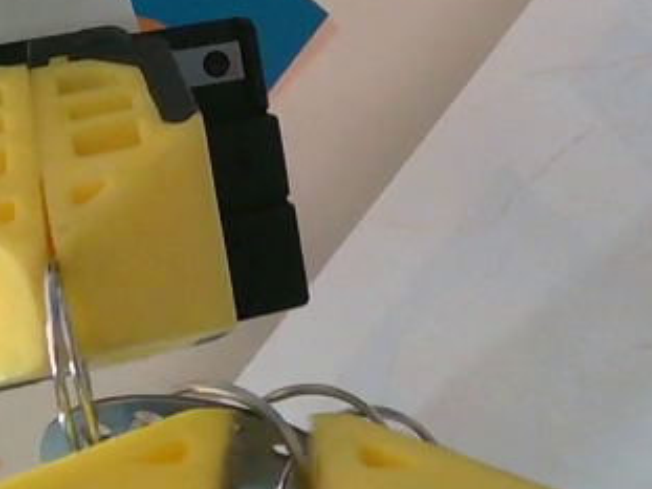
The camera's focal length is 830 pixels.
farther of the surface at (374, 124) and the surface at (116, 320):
surface at (374, 124)
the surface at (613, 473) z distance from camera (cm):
41.4
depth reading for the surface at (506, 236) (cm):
58.7
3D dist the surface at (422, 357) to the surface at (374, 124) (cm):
31.5
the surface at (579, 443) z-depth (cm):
43.8
